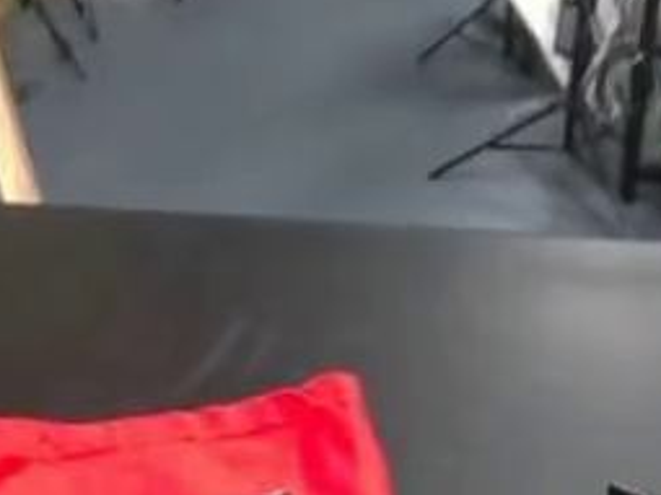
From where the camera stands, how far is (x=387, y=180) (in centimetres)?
235.0

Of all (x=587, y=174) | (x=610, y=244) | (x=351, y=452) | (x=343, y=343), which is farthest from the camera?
(x=587, y=174)

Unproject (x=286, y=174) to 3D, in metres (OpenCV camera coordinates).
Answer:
(-0.116, -0.199, 2.432)

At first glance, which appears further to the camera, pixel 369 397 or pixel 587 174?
pixel 587 174

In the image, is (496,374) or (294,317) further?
(294,317)

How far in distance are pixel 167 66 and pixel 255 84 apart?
0.437m

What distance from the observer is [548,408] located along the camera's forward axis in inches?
11.95

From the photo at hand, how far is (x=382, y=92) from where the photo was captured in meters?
2.955

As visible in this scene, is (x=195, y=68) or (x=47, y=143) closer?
(x=47, y=143)

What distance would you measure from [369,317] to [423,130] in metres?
2.328

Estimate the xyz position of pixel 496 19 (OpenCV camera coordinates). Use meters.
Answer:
(0.684, -0.926, 3.499)

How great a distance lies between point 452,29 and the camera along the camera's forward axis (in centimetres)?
319.0

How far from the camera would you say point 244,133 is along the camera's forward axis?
2.714 m

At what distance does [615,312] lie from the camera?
13.87 inches

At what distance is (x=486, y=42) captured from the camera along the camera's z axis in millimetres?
3345

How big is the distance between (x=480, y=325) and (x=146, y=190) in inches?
84.57

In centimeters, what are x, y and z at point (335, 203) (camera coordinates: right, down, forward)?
(1.9, -11.3, 226.5)

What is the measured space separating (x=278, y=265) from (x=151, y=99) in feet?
8.921

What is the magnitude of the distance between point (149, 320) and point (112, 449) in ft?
0.297

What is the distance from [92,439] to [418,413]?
0.369ft

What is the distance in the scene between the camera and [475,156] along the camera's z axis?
7.980 feet

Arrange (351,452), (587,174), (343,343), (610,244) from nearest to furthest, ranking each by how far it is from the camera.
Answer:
(351,452) → (343,343) → (610,244) → (587,174)

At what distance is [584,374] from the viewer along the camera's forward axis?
1.044 ft
